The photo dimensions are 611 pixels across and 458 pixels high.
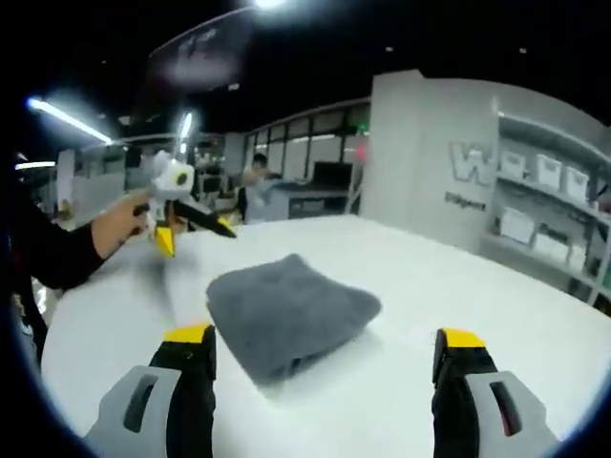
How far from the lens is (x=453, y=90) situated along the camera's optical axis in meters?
1.56

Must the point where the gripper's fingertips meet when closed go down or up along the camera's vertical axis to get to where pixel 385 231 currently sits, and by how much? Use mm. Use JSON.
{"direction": "up", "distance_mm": 80}

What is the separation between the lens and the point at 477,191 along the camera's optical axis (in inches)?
66.13

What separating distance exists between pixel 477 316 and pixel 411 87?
286.4 centimetres

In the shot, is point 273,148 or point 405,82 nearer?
point 405,82

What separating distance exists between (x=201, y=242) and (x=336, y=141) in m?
3.85

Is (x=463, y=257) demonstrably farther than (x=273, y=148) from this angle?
No

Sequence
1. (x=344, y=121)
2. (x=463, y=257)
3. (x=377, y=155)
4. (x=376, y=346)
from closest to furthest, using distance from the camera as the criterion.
(x=376, y=346)
(x=463, y=257)
(x=377, y=155)
(x=344, y=121)

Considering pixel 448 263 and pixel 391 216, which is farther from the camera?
pixel 391 216

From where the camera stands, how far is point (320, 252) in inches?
20.99

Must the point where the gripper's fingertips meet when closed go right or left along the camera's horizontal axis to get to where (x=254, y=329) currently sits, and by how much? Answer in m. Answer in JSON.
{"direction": "left", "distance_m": 0.079}

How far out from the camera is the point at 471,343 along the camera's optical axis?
7.0 cm

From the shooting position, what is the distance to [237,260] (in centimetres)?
43.5

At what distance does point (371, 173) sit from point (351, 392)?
2.76 m

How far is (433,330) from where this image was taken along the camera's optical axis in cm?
25.6

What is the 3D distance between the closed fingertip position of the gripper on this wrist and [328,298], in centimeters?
12.2

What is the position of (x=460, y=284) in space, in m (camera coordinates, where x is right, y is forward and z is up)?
(0.350, 0.398, -0.117)

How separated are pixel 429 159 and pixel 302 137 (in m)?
3.28

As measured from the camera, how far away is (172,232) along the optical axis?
0.830 feet

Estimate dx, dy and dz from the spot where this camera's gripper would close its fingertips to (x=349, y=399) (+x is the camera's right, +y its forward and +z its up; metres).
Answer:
(0.021, 0.028, -0.110)

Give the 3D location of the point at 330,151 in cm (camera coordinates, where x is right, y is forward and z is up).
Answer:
(26.1, 390.9, 178.2)

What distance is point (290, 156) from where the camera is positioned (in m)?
4.78

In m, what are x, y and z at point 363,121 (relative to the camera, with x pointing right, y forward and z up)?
(0.829, 3.221, 2.133)

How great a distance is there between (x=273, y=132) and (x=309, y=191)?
393.8cm

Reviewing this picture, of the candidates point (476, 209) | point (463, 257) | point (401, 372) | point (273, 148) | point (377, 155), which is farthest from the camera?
point (273, 148)

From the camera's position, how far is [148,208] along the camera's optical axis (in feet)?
0.87

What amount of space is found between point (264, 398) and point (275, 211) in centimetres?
228.2
